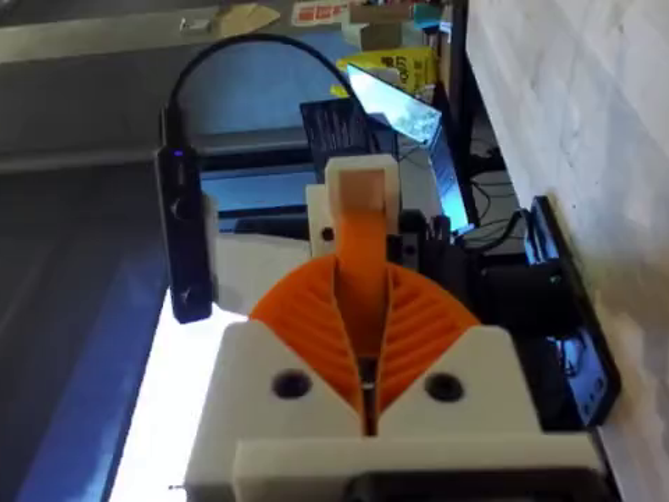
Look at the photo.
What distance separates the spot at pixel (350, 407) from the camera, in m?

The camera is separated from the spot at pixel (350, 407) by 0.105 metres.

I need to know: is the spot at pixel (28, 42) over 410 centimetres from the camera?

No

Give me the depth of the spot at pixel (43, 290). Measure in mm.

The depth of the spot at pixel (43, 290) is 2083 millimetres.

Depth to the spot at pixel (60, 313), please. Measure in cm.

The camera is separated from the spot at pixel (60, 313) by 202.4 centimetres.

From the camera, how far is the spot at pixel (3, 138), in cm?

Along the camera's viewing axis, the spot at pixel (3, 138) is 224.4 centimetres out.

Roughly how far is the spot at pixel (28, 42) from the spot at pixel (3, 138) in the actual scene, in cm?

The spot at pixel (28, 42) and the spot at pixel (3, 138) sit about 43.1 centimetres from each other.

